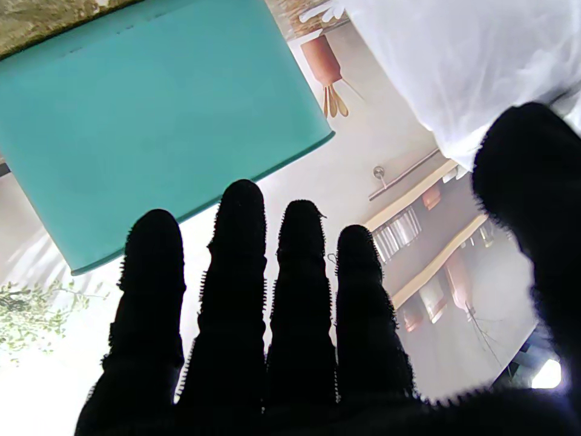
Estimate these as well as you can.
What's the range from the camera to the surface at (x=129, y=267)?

About 9.8 cm.

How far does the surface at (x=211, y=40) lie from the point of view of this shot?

About 24.8 cm.

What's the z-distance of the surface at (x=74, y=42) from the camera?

About 22.1 cm.

